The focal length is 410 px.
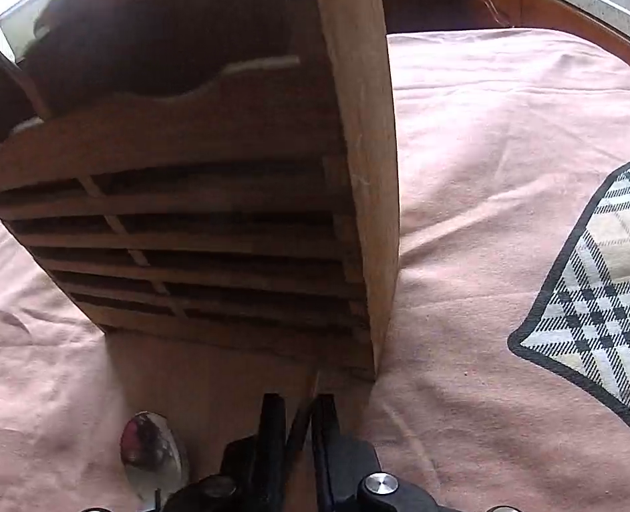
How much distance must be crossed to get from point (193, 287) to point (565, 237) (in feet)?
0.547

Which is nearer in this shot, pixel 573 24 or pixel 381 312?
pixel 381 312

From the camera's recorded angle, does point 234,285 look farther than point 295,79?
Yes

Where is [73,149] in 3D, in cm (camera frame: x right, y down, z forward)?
(-6.3, -3.0, 9.2)

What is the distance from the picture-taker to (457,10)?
36.85 inches

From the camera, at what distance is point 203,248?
113 millimetres

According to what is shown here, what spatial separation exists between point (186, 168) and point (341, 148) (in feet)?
0.121

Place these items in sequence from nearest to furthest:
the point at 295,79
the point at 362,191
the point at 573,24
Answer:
the point at 295,79, the point at 362,191, the point at 573,24

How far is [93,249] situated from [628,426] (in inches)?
8.02

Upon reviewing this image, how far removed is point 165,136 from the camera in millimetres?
84

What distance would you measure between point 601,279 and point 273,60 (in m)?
0.164

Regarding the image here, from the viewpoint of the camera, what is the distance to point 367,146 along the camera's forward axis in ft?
0.305

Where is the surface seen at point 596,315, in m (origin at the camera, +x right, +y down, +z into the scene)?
(0.118, 0.021, 0.141)

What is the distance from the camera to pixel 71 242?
0.423 feet

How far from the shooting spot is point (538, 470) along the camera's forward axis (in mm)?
108

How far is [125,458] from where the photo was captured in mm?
123

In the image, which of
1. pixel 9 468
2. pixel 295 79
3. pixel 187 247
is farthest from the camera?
pixel 9 468

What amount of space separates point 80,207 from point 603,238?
0.218 metres

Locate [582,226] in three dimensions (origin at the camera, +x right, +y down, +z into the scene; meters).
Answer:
(0.133, -0.018, 0.173)

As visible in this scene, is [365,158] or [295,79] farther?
[365,158]

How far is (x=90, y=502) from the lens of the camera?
0.407 ft

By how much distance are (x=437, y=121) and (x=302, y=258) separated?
194 mm

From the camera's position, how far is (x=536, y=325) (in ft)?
0.478
